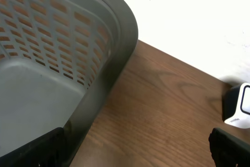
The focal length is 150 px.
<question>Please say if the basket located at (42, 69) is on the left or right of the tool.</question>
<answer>left</answer>
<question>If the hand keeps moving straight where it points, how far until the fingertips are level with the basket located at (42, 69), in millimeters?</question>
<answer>280mm</answer>
